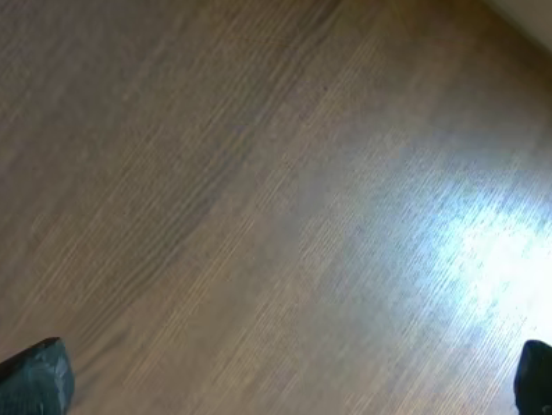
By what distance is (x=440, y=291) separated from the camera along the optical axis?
0.366 meters

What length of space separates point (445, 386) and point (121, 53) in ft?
1.195

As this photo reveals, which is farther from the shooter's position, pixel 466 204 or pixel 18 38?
pixel 466 204

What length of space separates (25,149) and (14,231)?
0.058m

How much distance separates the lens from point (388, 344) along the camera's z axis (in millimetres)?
363

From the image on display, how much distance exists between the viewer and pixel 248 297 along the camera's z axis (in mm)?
347

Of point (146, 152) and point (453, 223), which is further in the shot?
point (453, 223)

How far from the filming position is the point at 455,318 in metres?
0.369

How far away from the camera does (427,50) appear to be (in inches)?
13.84

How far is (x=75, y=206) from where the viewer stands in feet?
1.077

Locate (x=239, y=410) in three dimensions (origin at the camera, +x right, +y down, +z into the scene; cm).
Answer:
(-2.7, 15.6, 35.2)

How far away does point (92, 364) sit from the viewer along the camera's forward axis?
0.337 meters

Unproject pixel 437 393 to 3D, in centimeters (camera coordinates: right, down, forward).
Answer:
(13.4, 15.4, 37.1)

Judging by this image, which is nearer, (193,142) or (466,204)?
(193,142)

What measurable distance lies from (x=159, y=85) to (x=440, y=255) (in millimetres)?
256

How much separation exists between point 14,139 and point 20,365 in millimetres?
287

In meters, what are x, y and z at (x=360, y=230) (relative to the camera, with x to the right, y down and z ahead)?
(0.067, 0.018, 0.354)

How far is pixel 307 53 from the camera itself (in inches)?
13.41

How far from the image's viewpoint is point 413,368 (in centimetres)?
36.7

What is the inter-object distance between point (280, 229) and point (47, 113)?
0.185 meters

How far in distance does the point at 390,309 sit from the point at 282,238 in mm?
105
